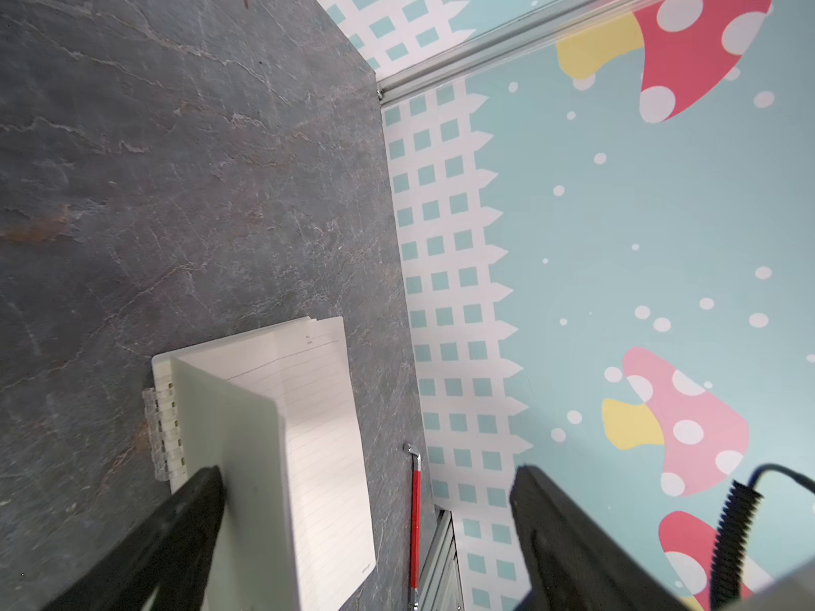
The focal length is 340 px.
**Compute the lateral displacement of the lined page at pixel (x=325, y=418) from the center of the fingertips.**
About 33 millimeters to the left.

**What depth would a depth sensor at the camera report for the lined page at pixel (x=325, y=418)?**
About 314 millimeters from the camera.

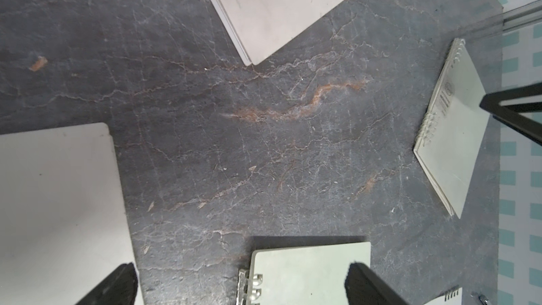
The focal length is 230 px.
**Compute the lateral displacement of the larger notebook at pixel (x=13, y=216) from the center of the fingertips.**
About 106 millimeters to the left.

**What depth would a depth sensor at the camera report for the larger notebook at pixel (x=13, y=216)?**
About 108 millimeters from the camera.

